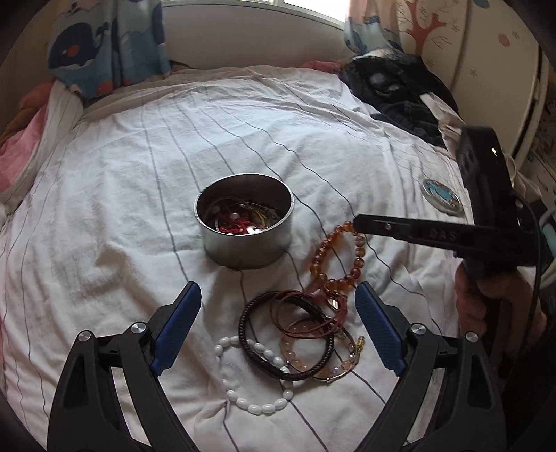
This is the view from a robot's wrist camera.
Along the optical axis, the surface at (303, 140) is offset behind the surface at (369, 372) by 0.246 m.
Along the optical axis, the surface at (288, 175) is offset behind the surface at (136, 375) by 0.258 m.
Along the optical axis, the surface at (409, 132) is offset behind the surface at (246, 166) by 0.225 m.
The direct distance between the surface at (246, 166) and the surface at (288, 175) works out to 0.065 m.
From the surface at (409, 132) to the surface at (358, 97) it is 0.292 m.
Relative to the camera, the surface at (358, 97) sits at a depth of 0.704 m.
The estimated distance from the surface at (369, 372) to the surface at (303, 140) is 0.371 m.
